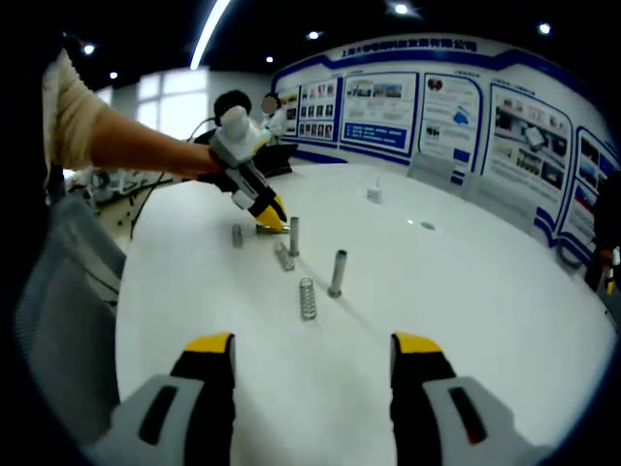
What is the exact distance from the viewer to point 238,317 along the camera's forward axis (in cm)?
18.8

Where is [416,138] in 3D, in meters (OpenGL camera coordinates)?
(1.135, 1.122, -1.846)

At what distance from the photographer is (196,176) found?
0.880 feet

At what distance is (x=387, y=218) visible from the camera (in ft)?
1.45

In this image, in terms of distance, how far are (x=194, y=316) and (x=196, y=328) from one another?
0.64 inches

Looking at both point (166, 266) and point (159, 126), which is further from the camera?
point (159, 126)

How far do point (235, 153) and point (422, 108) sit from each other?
2295 millimetres

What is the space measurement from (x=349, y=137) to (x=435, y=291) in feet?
9.39

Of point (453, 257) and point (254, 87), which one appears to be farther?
point (254, 87)

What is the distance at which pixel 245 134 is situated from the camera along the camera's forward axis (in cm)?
23.7

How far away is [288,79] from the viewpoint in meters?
3.29

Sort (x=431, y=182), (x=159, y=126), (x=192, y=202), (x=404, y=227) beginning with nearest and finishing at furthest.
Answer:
(x=404, y=227) → (x=192, y=202) → (x=431, y=182) → (x=159, y=126)

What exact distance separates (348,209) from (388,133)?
2201 millimetres

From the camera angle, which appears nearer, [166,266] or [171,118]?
[166,266]

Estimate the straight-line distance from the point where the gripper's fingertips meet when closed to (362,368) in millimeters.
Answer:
68

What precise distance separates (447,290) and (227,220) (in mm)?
402

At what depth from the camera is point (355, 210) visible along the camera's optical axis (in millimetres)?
472

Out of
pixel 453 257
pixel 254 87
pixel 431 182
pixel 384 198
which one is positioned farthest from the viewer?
pixel 254 87

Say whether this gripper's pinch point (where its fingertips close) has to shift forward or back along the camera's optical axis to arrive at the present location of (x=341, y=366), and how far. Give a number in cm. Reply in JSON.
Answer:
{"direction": "forward", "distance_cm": 2.6}

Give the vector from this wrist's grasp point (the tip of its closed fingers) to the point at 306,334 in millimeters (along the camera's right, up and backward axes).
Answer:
(-11, -28, -55)

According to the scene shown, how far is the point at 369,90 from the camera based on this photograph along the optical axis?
207.4cm

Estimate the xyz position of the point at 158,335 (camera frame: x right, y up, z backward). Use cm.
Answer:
(-15.8, -9.7, -14.6)

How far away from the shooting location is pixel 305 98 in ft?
10.13

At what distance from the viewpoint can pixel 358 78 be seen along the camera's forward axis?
2108 millimetres

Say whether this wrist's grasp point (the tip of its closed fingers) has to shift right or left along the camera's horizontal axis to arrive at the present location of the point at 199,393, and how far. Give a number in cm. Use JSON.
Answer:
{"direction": "left", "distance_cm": 4.5}

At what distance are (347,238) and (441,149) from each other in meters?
2.04

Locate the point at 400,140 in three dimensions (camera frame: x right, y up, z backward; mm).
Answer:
(1007, 1163, -2027)
